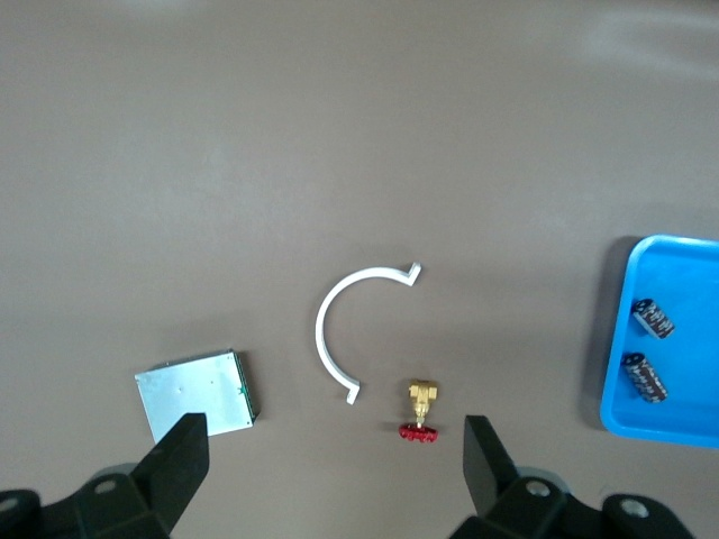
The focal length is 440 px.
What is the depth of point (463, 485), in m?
0.596
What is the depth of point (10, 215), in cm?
55.8
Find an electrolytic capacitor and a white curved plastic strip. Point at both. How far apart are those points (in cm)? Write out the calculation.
Electrolytic capacitor: pixel (643, 375), depth ≈ 55.0 cm
White curved plastic strip: pixel (393, 274), depth ≈ 55.7 cm
Gap in the image plane ≈ 34.3 cm
Depth gap = 55.7 - 55.0 = 0.7 cm
Distance = sqrt(gap in the image plane^2 + depth gap^2) = sqrt(34.3^2 + 0.7^2) = 34.3 cm
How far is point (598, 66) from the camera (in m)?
0.542
